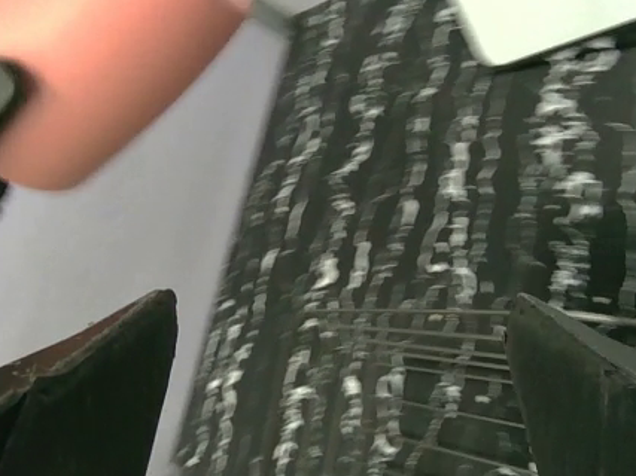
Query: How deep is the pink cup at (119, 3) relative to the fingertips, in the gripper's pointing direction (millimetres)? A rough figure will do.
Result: 92 mm
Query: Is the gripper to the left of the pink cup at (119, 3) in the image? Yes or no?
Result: no
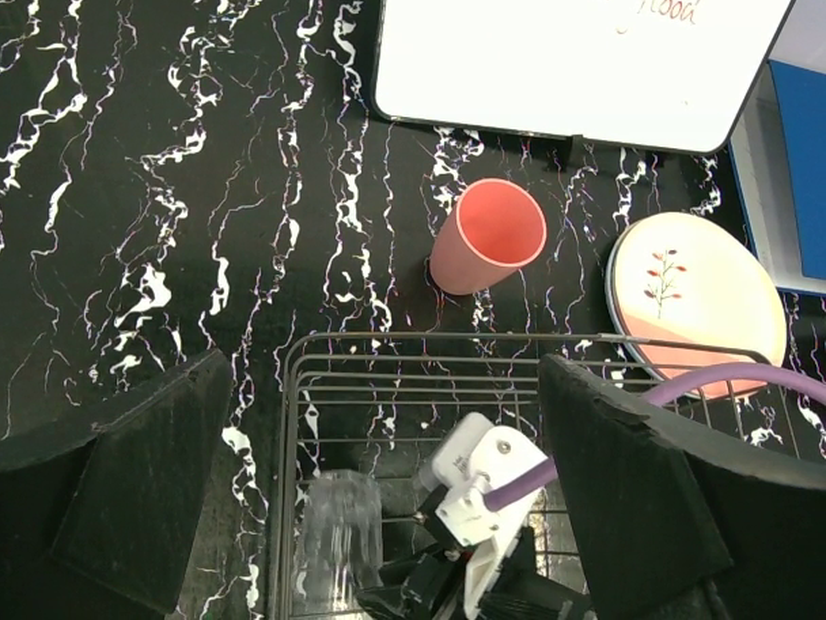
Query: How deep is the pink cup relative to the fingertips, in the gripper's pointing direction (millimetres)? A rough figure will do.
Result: 274 mm
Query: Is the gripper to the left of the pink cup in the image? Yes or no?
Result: yes
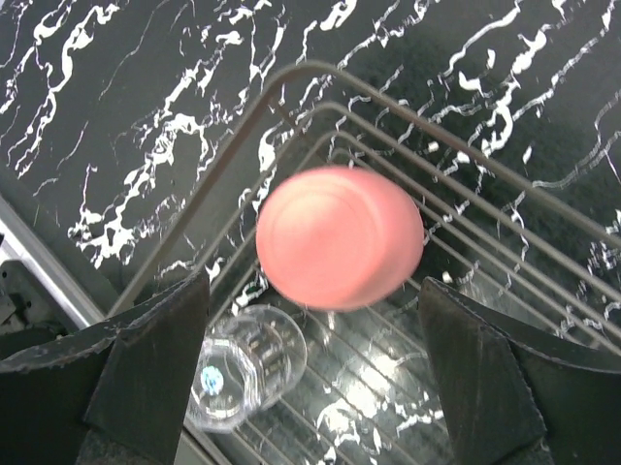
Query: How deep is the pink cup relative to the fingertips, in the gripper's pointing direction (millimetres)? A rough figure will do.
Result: 11 mm
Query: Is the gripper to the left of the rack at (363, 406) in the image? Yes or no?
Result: yes
